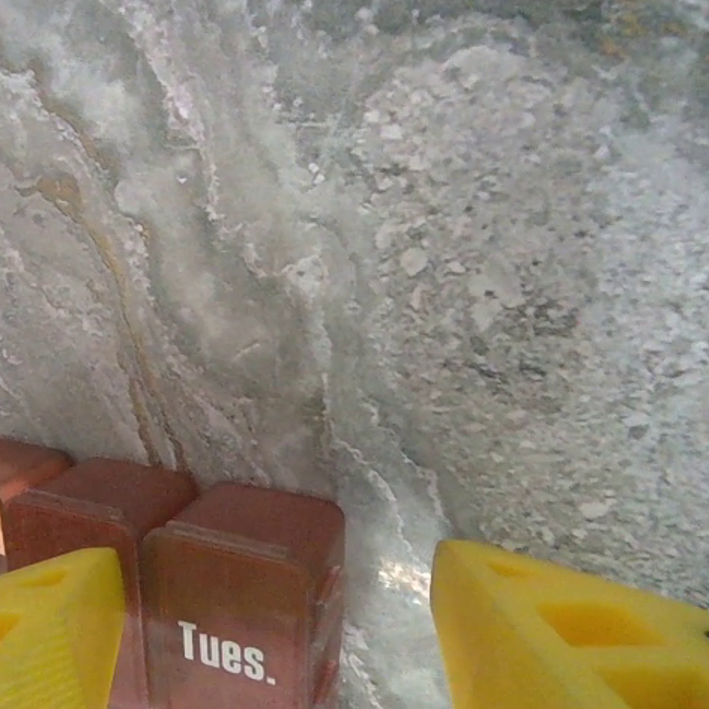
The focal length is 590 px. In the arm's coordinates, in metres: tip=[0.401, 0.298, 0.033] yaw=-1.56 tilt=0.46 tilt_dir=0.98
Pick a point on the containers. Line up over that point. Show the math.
Containers: pixel (244, 592)
Going straight down, the gripper lands at: (277, 572)
Offset right in the image ≈ -0.001 m
Offset up in the image ≈ 0.002 m
Image right, in the arm's axes = (cos(yaw), sin(yaw)) = (cos(-1.56), sin(-1.56)) = (0.011, -1.000)
Image up, in the arm's axes = (-sin(yaw), cos(yaw)) = (1.000, 0.011)
Move = offset right * image right + offset up * image up = -0.001 * (0.011, -1.000) + 0.002 * (1.000, 0.011) = (0.002, 0.001) m
Goal = tip + move = (0.401, 0.298) + (0.002, 0.001) = (0.403, 0.299) m
Distance to move = sqrt(0.002^2 + 0.001^2) = 0.002 m
Lined up before the move (within 0.02 m)? 0.002 < 0.02, so yes
